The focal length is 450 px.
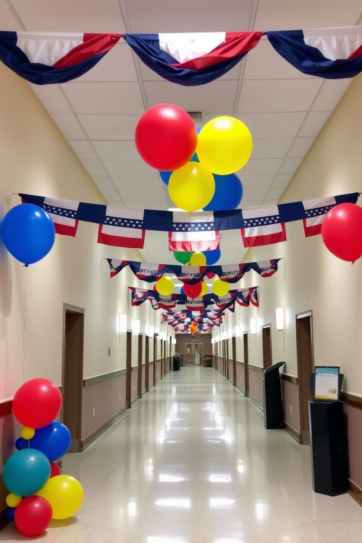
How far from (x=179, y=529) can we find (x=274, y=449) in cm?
335

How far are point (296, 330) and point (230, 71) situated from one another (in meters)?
4.15

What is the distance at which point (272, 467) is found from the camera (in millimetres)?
5618

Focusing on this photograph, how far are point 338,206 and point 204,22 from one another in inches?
73.8

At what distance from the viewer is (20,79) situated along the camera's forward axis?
14.4 feet

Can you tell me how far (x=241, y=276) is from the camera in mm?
8230

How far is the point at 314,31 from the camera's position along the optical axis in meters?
2.84

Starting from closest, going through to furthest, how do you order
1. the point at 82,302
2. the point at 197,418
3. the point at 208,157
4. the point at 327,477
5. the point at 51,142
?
1. the point at 208,157
2. the point at 327,477
3. the point at 51,142
4. the point at 82,302
5. the point at 197,418

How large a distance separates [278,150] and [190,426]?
18.5 ft

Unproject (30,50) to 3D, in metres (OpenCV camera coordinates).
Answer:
(-0.94, -1.38, 2.89)

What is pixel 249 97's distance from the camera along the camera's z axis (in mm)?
4814

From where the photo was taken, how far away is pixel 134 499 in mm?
4401

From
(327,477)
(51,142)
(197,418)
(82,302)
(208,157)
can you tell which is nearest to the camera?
(208,157)

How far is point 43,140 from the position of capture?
5.06 meters

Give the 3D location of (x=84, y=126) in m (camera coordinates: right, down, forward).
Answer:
(-1.14, -1.72, 5.44)

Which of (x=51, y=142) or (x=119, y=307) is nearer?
(x=51, y=142)

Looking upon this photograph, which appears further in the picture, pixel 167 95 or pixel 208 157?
pixel 167 95

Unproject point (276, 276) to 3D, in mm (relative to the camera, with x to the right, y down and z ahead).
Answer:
(1910, 97, 8956)

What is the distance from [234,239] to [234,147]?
293 inches

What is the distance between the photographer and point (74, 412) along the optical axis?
6.40 meters

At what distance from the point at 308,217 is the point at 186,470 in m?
3.48

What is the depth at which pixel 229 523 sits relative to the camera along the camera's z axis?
12.2 ft

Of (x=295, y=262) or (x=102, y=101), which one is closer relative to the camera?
(x=102, y=101)
